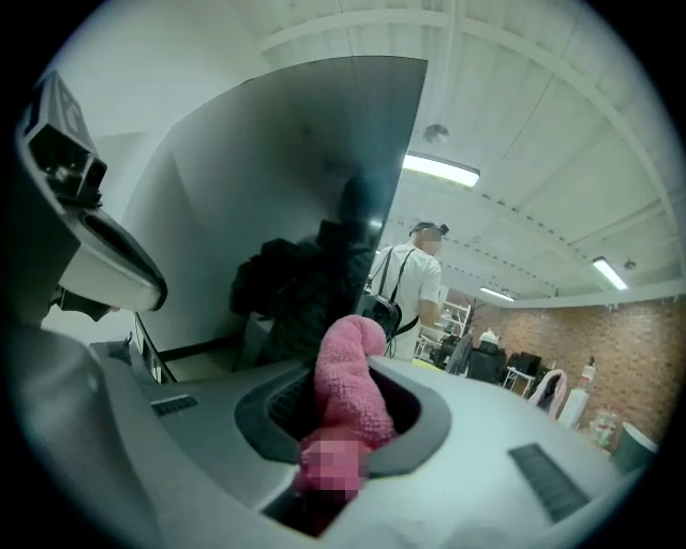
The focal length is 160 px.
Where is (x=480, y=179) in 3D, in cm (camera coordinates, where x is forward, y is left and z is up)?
(141.2, -161.5, 112.3)

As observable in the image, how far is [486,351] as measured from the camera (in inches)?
68.48

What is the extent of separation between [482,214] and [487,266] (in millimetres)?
1991

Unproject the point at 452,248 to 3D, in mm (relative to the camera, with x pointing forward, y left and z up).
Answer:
(3203, -2430, 587)

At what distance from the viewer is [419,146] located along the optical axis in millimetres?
1405

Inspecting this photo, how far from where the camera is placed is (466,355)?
189.4cm

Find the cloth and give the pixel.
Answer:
(348, 381)

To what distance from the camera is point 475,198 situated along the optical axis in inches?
67.96

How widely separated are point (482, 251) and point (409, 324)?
127.24 inches

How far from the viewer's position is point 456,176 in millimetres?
1152

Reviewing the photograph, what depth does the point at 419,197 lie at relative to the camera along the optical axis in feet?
7.425

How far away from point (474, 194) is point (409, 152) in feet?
4.064

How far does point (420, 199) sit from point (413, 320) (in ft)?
7.164

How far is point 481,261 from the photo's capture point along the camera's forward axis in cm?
309.3

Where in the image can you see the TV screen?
[300,193]

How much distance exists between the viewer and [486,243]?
2.478 metres

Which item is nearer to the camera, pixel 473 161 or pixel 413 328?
pixel 413 328
